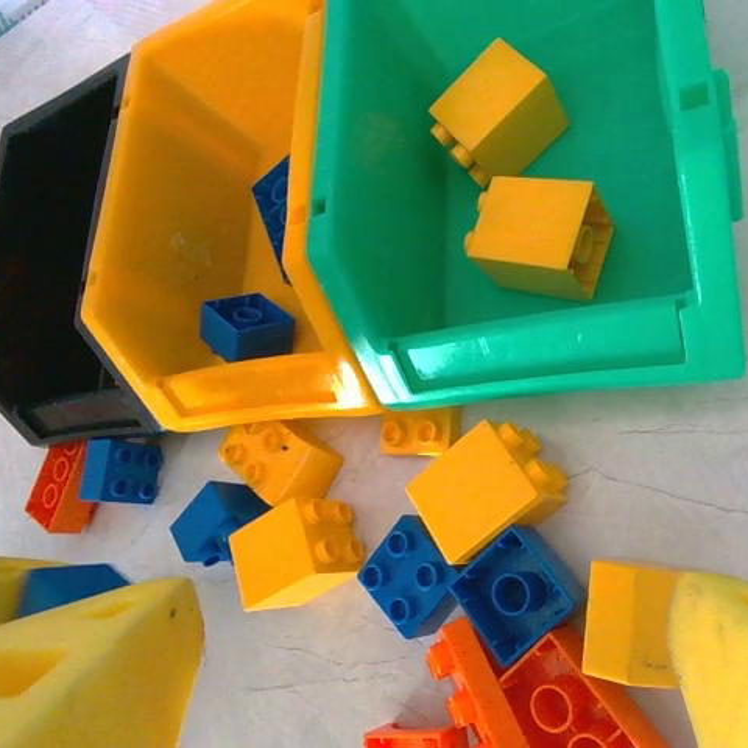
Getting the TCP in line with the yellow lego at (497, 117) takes 2.6 centimetres right and 5.9 centimetres up.
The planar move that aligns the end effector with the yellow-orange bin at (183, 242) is 11.7 centimetres left and 0.1 centimetres up.
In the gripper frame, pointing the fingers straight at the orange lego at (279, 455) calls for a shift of 6.4 centimetres left and 7.5 centimetres down.
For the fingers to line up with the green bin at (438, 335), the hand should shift 0.3 centimetres right.
